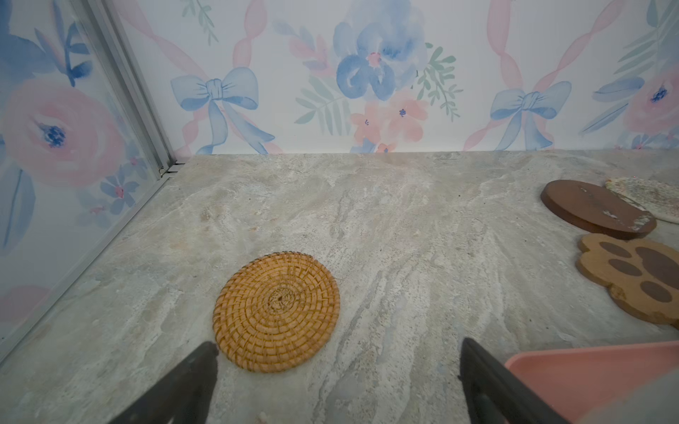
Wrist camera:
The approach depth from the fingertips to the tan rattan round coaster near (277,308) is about 3.4 inches.
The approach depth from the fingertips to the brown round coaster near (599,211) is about 7.8 inches.
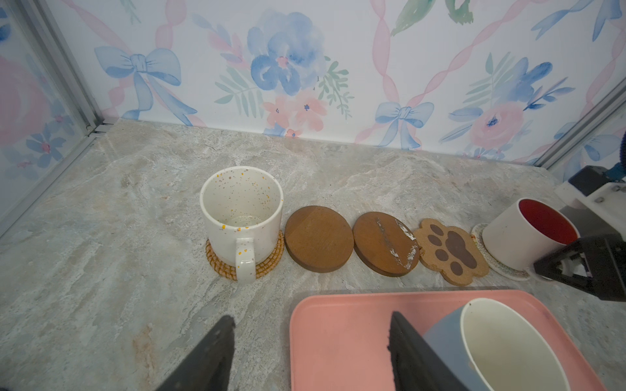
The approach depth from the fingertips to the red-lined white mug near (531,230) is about 7.9 inches.
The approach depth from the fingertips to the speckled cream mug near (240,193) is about 7.9 inches.
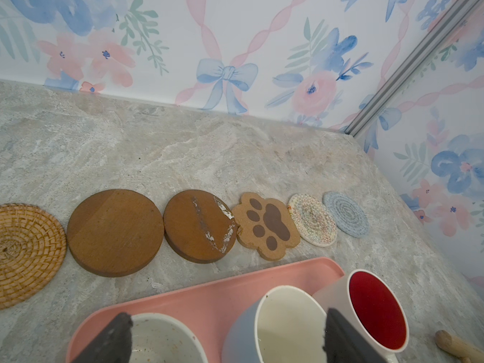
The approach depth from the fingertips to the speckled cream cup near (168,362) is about 2.5 inches.
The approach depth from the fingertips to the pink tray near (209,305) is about 5.1 inches.
